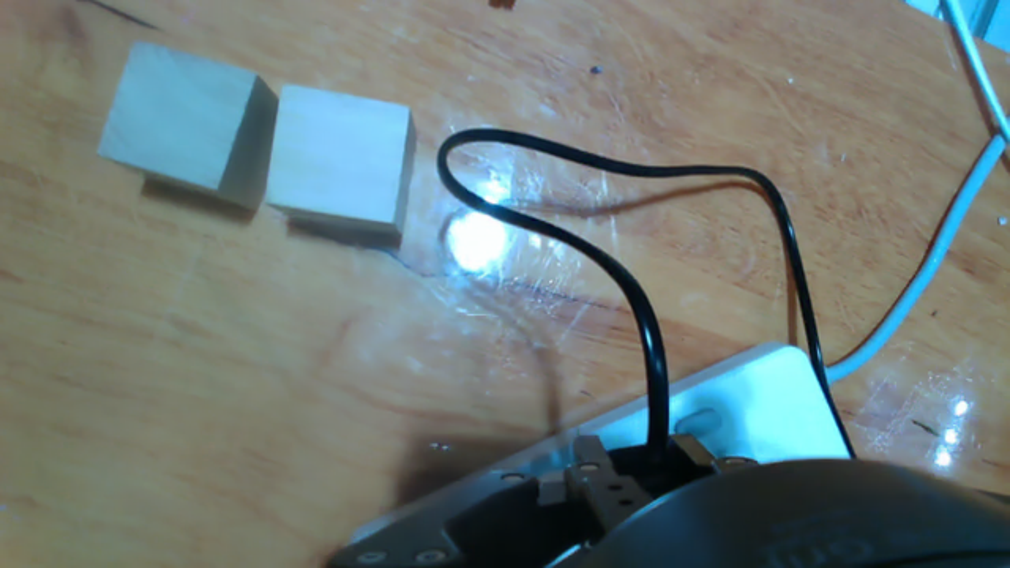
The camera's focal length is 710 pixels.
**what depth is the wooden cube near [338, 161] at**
about 28.3 cm

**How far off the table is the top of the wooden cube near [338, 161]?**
about 5.0 cm

